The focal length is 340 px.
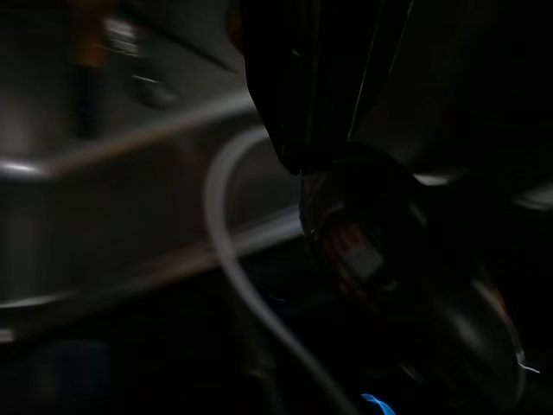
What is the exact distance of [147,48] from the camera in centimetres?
37.1

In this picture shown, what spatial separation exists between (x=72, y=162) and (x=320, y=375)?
404 mm

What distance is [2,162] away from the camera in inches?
15.23

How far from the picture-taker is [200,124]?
462 millimetres

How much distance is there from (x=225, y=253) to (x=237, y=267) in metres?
0.023

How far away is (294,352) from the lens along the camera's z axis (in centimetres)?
35.6

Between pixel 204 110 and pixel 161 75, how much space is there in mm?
71

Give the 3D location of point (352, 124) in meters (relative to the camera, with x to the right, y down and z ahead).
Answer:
(0.016, -0.020, 0.072)

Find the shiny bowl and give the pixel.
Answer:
(389, 259)

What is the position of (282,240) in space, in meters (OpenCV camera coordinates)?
(0.009, 0.030, 0.419)

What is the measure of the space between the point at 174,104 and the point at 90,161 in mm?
138

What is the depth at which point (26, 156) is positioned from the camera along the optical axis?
41.2 cm

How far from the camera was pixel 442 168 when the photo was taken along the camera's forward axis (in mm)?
381

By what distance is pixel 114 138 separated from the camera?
0.449m

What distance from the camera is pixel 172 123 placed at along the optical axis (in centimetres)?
45.6
